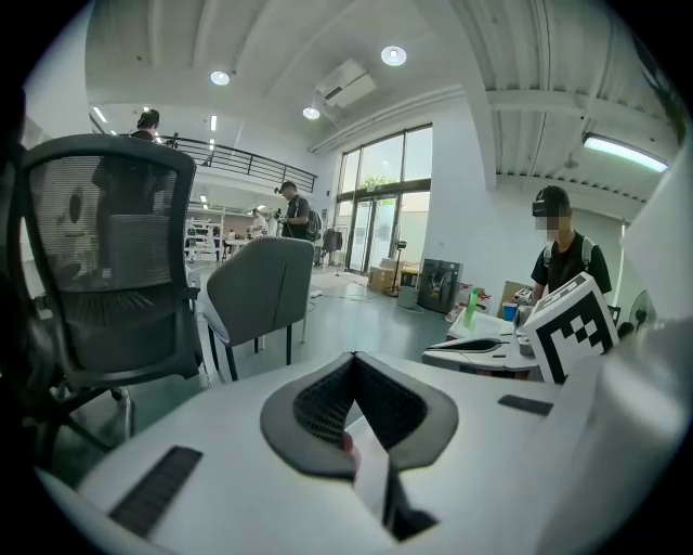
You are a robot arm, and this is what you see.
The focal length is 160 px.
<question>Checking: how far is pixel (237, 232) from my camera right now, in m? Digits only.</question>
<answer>4.13</answer>
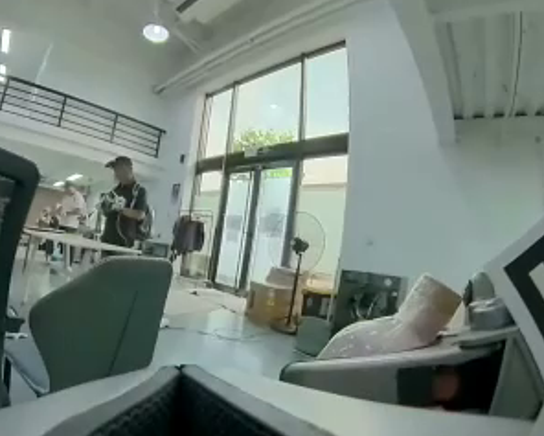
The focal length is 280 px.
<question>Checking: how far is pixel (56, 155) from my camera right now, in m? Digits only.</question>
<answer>3.69</answer>
